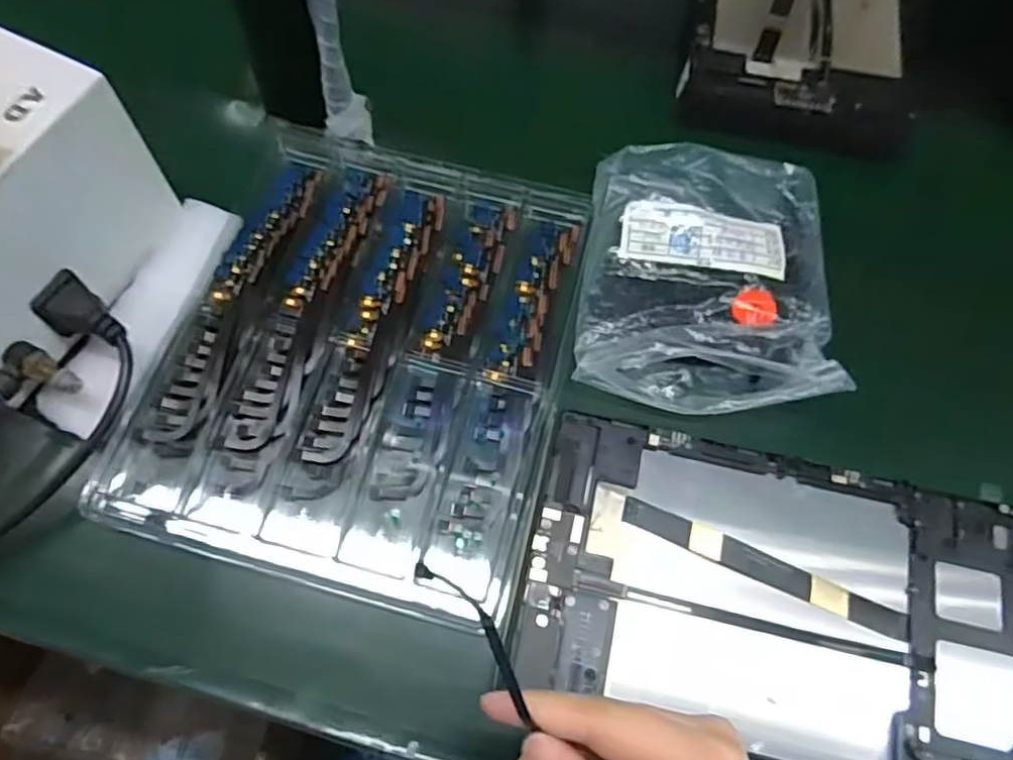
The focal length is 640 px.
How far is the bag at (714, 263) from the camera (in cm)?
37.9
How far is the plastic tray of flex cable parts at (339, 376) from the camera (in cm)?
36.9
